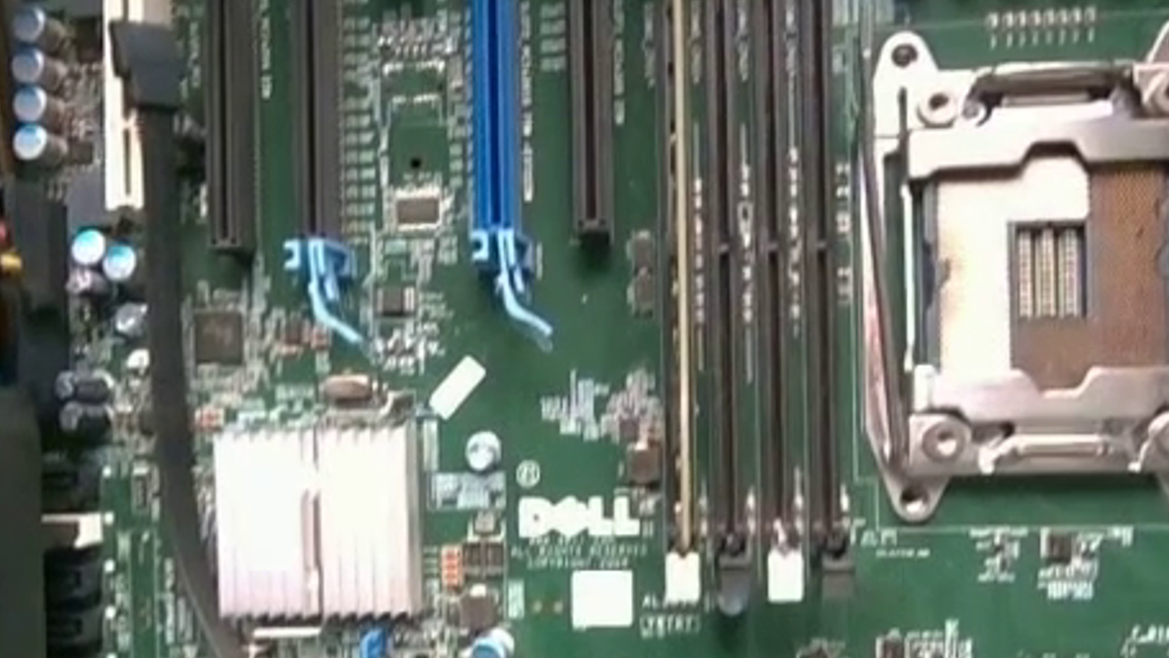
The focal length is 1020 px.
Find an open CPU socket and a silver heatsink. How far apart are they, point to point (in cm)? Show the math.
Open CPU socket: pixel (1054, 271), depth ≈ 20.8 cm
Silver heatsink: pixel (314, 520), depth ≈ 22.2 cm
Gap across the image ≈ 16.4 cm
Depth gap = 22.2 - 20.8 = 1.4 cm
Distance = sqrt(gap across the image^2 + depth gap^2) = sqrt(16.4^2 + 1.4^2) = 16.5 cm
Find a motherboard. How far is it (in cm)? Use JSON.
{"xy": [566, 525], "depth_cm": 22.3}
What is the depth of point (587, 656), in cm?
22.3
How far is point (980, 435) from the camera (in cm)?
21.0
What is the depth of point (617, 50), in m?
0.221
